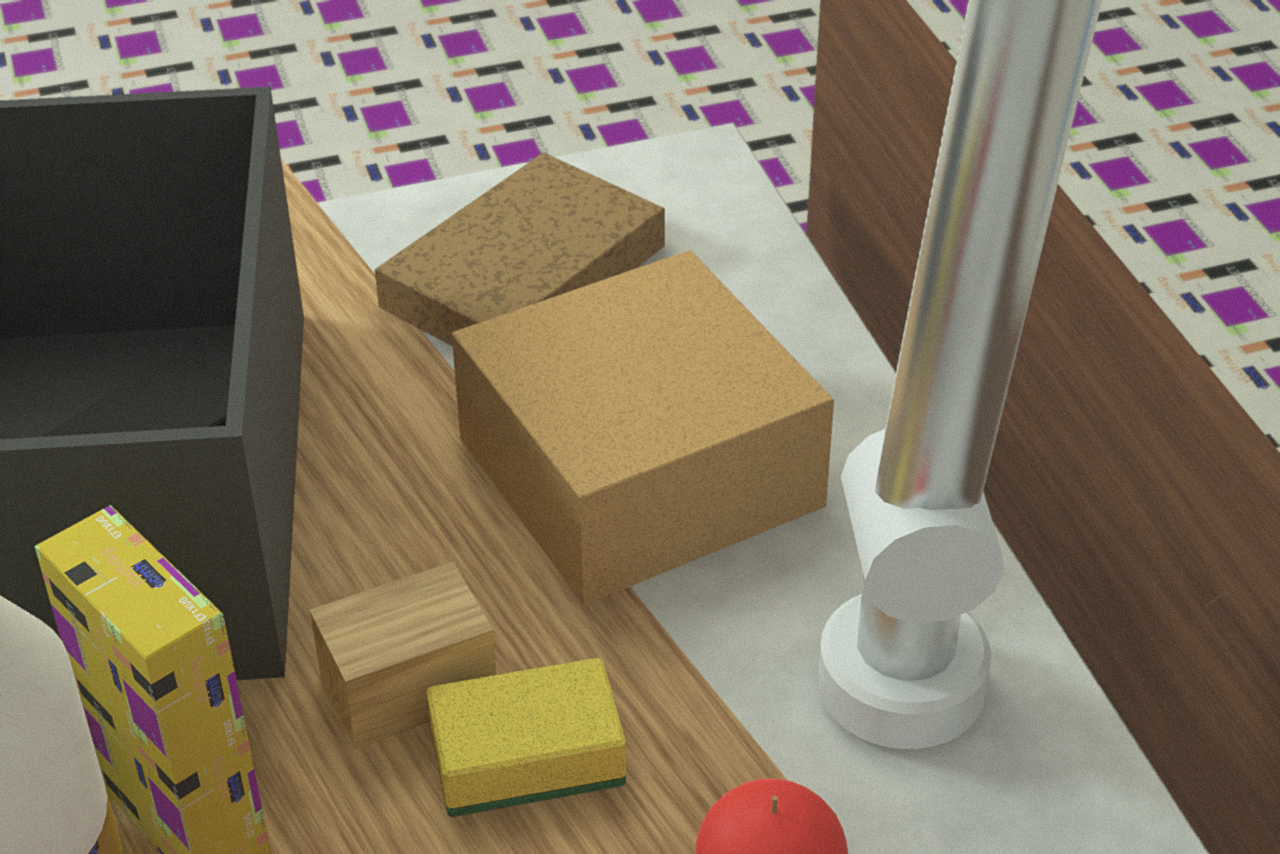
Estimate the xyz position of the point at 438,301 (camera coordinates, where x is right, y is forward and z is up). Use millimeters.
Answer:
(-123, 1275, 76)

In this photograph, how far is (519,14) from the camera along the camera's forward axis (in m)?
3.187

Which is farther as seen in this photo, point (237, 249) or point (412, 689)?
point (237, 249)

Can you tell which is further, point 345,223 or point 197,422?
point 345,223

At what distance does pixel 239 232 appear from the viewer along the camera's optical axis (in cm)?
125.8

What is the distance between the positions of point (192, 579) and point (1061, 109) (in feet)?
1.596

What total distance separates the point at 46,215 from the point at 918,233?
54.8 cm

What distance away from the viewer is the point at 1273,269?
2.707 metres

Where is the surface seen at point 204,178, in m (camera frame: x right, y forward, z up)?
(-0.256, 1.230, 0.146)

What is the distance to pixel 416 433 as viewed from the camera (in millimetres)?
1233

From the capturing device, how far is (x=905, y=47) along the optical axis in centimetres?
131.9

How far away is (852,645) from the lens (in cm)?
106.0

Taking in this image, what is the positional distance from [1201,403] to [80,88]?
231.7cm

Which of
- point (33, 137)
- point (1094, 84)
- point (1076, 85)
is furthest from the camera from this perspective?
point (1094, 84)

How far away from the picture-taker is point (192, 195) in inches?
48.70

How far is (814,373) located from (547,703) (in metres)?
0.330

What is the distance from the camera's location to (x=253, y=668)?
1.086 metres
